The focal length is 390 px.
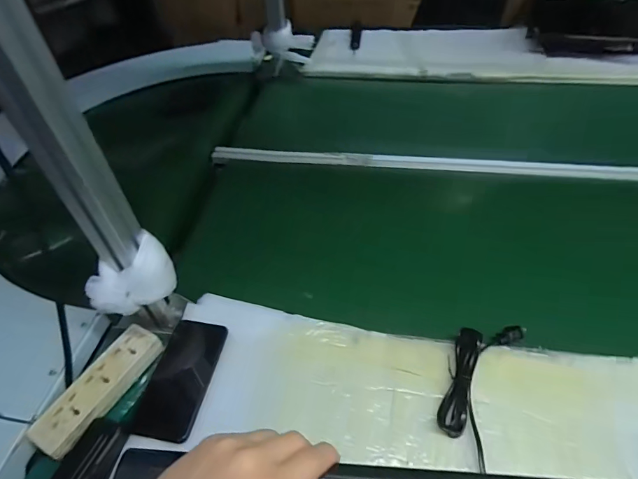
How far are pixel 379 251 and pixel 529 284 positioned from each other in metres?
0.295

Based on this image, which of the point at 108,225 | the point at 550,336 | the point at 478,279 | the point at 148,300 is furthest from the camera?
the point at 478,279

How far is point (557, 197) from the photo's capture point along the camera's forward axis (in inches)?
28.28

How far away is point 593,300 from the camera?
661 millimetres

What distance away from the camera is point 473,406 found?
18.92 inches

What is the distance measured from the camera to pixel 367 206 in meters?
0.856

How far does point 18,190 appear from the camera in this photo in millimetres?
726

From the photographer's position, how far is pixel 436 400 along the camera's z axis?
489 mm

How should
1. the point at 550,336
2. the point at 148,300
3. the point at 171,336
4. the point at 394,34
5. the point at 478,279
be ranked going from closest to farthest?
the point at 148,300 → the point at 171,336 → the point at 550,336 → the point at 478,279 → the point at 394,34

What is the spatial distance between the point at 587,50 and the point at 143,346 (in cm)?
142.6

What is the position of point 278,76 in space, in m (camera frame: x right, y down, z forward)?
(-0.121, -0.487, 1.176)

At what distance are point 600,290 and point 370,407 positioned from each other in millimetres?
455

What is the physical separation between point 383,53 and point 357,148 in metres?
0.317

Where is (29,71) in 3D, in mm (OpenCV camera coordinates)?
(-230, -133, 312)

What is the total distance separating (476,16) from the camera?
1.632 metres

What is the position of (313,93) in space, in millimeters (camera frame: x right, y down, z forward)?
(-17, -462, 1244)

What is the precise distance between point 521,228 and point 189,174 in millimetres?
692

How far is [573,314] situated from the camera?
2.238ft

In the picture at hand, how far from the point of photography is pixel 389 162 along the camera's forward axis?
863mm

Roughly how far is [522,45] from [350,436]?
1306 mm

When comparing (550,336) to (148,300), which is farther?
(550,336)

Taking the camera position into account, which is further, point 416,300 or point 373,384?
point 416,300

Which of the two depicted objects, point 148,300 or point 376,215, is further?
point 376,215
